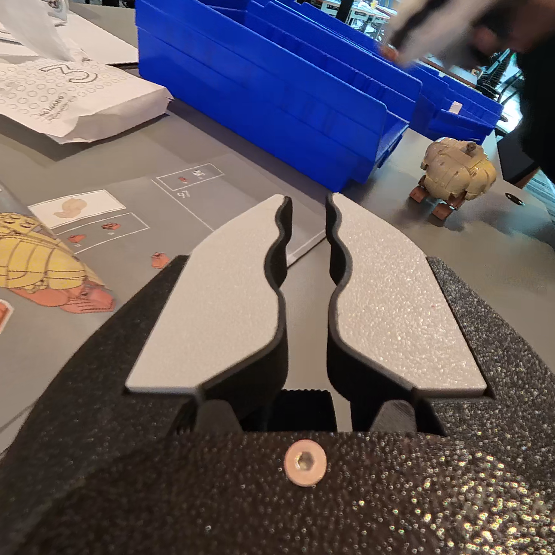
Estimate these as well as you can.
> Estimate depth: the spot at (110, 33). Reply in plain English.
Roughly 419 millimetres from the viewpoint.
> Report the depth value at the blue bin located at (255, 101). Reply in plain English.
I'd say 321 millimetres.
> Compute the norm of the vector from the spot at (348, 86) to the spot at (110, 33). Reply in plain English.
That's roughly 346 millimetres.
> Report the point-to-point distance between the blue bin located at (255, 101) and the tan brick model located at (458, 172). Reply in plain English.
Roughly 220 millimetres.
> camera-to-tan brick model located at (458, 172) minus camera-to-instruction booklet located at (32, 239)? Reply in plain English.
It's 173 millimetres deeper.
> what is distance of the spot at (155, 450) to the camera
Reply in plain English.
I'd say 57 millimetres.
> Judge whether the grey bench located at (478, 261) lies more than 630 millimetres away from the camera. (yes/no)
no
> Tell me the distance from the viewpoint to the spot at (464, 41). Reply in plain English.
That's 241 millimetres.
